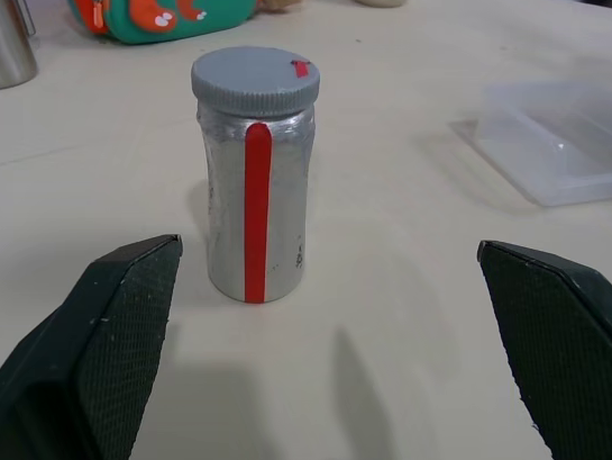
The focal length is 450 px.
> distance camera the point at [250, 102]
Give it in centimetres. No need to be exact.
15 cm
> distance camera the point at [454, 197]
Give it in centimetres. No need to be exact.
30 cm
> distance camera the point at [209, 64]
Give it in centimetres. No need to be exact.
17 cm
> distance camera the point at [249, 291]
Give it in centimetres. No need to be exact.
21 cm
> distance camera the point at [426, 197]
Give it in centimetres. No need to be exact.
30 cm
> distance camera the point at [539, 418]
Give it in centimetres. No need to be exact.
8 cm
